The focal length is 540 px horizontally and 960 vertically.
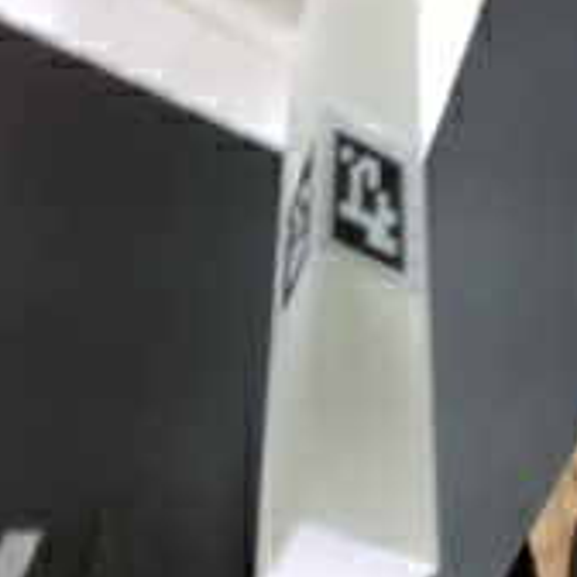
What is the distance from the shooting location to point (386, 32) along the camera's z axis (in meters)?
0.155

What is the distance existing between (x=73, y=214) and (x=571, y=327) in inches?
10.38

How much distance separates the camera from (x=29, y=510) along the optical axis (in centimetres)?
33.0

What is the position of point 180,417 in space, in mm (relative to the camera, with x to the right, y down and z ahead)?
(-61, 41, 308)

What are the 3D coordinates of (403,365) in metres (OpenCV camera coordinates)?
(0.027, 0.010, 0.124)

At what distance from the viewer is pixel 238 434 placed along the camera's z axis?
0.316 meters

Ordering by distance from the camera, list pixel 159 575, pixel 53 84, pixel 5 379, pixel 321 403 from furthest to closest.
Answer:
pixel 159 575, pixel 5 379, pixel 53 84, pixel 321 403

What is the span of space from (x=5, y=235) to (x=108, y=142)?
5.8 cm

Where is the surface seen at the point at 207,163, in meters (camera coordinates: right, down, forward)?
(-0.036, -0.032, 0.246)

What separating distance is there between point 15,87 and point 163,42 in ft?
0.255

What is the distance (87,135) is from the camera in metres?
0.237

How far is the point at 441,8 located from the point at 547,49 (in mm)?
71

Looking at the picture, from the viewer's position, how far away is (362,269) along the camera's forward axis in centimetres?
12.8

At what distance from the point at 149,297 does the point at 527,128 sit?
0.614 feet

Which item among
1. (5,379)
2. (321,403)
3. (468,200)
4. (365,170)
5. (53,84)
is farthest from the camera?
(5,379)

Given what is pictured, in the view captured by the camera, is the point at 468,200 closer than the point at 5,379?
Yes

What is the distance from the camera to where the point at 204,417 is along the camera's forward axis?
309 mm

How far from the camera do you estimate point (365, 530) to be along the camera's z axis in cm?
10.9

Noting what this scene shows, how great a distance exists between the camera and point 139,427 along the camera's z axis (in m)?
0.309

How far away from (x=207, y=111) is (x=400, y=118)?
0.082m

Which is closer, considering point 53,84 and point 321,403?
point 321,403

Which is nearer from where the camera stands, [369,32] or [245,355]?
[369,32]

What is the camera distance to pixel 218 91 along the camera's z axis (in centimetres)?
19.9
